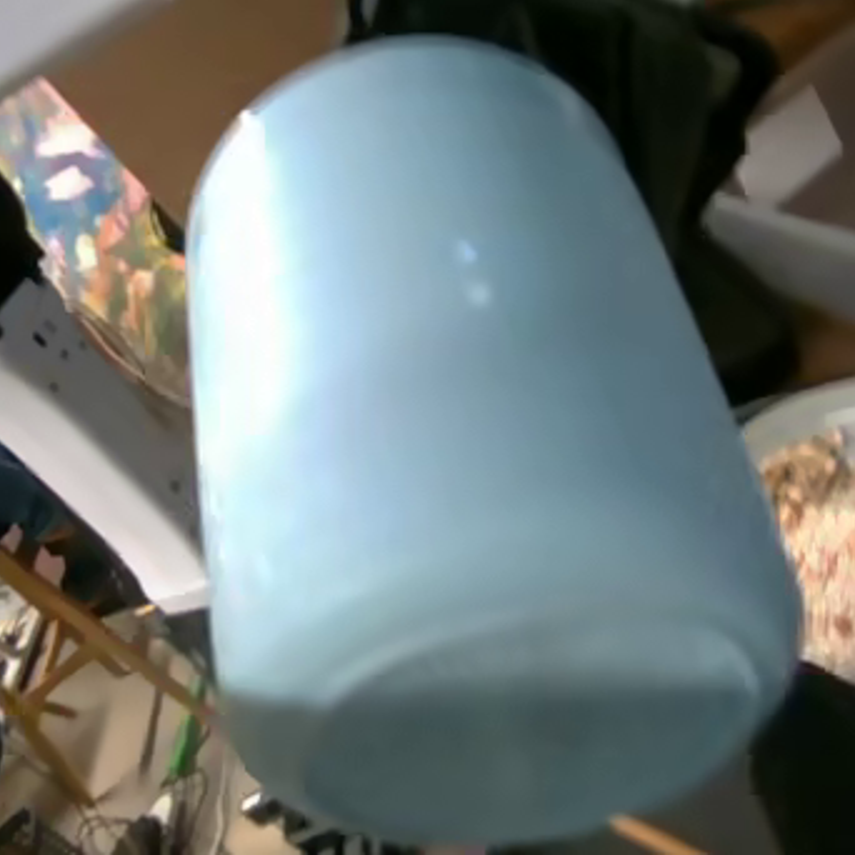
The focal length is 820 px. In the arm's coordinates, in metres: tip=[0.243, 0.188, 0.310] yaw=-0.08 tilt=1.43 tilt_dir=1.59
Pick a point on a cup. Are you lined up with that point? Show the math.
Cup: pixel (458, 431)
Going straight down, the gripper lands at: (376, 701)
Error right in the picture ~ 0.028 m
Error up in the picture ~ 0.000 m
Picture right, in the arm's axes = (cos(yaw), sin(yaw)) = (cos(-0.08), sin(-0.08)) = (0.997, -0.080)
Picture up, in the arm's axes = (-sin(yaw), cos(yaw)) = (0.080, 0.997)
Move = error right * picture right + error up * picture up = 0.028 * (0.997, -0.080) + 0.000 * (0.080, 0.997) = (0.028, -0.002) m
New position = tip + move = (0.243, 0.188) + (0.028, -0.002) = (0.271, 0.186) m
Length of the move = sqrt(0.028**2 + (-0.002)**2) = 0.028 m
Lined up (within 0.02 m)? 0.028 >= 0.02, so no
